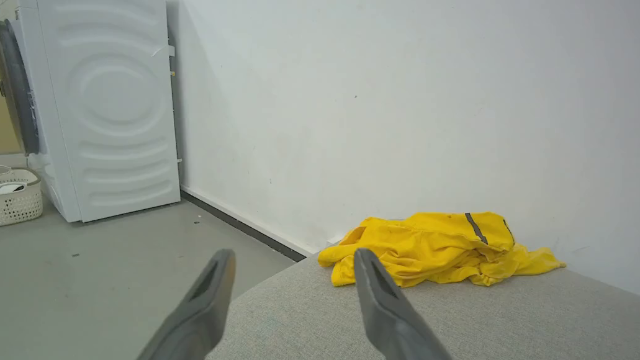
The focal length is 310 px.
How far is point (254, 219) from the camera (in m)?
1.25
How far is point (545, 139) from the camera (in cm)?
55.7
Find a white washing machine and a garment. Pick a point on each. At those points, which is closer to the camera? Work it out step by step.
White washing machine: pixel (102, 104), depth ≈ 110.9 cm
Garment: pixel (437, 247), depth ≈ 38.9 cm
Depths: 38.9 < 110.9
Answer: garment
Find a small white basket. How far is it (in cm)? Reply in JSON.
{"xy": [3, 194], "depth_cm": 113.2}
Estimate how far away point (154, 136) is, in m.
1.29
